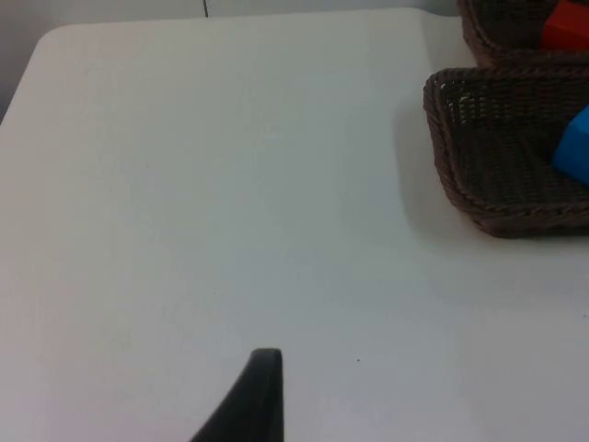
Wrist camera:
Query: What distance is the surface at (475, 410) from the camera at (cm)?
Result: approximately 40.2 centimetres
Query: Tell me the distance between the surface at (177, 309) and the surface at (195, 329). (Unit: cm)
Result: approximately 2.5 centimetres
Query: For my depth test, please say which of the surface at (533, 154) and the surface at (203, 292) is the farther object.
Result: the surface at (533, 154)
